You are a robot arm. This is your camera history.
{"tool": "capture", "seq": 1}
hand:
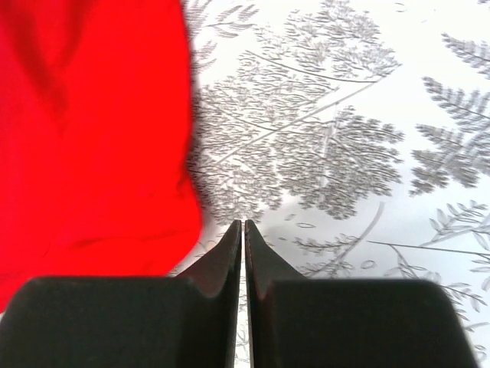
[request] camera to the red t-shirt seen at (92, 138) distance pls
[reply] Estimated at 20.1 centimetres.
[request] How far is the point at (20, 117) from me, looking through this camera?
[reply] Somewhere near 21.7 centimetres.
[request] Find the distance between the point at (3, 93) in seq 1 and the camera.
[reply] The camera is 21.6 centimetres from the point at (3, 93) in seq 1.
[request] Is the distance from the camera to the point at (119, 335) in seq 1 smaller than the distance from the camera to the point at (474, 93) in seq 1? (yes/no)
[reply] yes
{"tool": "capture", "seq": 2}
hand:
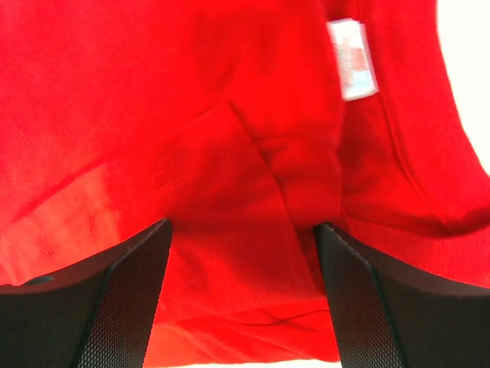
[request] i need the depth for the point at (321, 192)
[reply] It's about 13.2 centimetres away.
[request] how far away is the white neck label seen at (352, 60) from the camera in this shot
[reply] That's 11.3 centimetres.
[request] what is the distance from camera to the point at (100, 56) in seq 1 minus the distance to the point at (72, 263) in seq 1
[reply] Something like -5.1 centimetres.
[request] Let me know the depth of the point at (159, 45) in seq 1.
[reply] About 16.7 centimetres.
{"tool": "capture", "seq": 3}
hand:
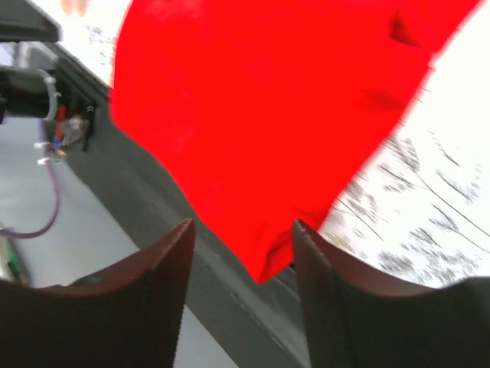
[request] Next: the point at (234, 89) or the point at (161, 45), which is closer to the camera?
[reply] It's the point at (234, 89).
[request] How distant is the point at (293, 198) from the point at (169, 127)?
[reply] Approximately 12.7 centimetres.
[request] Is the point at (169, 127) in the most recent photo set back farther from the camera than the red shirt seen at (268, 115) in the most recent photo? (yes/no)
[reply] yes
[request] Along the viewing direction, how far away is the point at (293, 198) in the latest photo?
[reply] It's roughly 20.0 centimetres from the lens.
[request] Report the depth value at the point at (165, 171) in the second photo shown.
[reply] I'd estimate 14.1 centimetres.
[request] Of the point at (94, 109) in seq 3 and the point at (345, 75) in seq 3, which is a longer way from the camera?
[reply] The more distant is the point at (94, 109) in seq 3.
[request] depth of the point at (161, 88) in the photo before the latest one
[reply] Somewhere near 13.0 centimetres.
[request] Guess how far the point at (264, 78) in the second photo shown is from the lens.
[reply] Maybe 12.3 centimetres.
